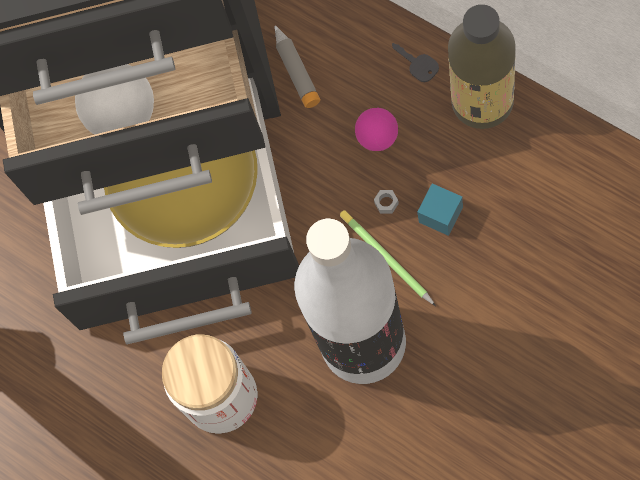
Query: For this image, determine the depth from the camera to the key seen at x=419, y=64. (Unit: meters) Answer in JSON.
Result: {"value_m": 1.39}
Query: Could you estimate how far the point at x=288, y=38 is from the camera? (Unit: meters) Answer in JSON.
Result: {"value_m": 1.41}
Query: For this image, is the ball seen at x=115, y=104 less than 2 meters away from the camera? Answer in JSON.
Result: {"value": true}
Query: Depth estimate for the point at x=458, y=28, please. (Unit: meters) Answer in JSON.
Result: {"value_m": 1.26}
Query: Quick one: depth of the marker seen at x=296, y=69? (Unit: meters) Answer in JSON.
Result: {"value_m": 1.39}
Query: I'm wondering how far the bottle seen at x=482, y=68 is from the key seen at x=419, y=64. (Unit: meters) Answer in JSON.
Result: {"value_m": 0.15}
